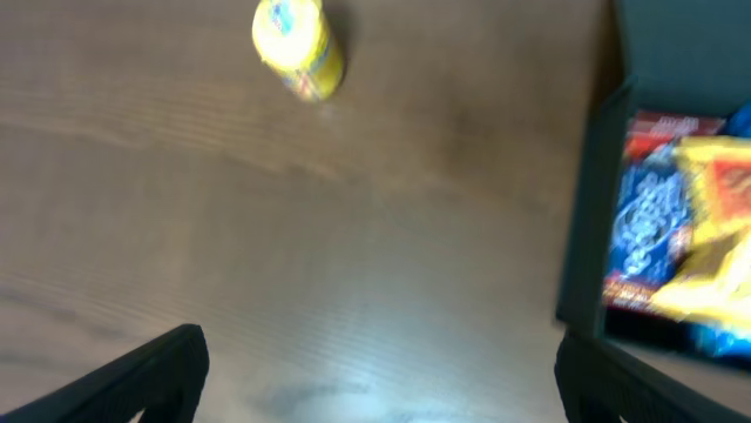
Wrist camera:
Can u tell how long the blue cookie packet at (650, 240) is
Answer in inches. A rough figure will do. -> Approx. 3 in
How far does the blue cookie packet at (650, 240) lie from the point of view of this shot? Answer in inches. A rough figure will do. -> Approx. 10 in
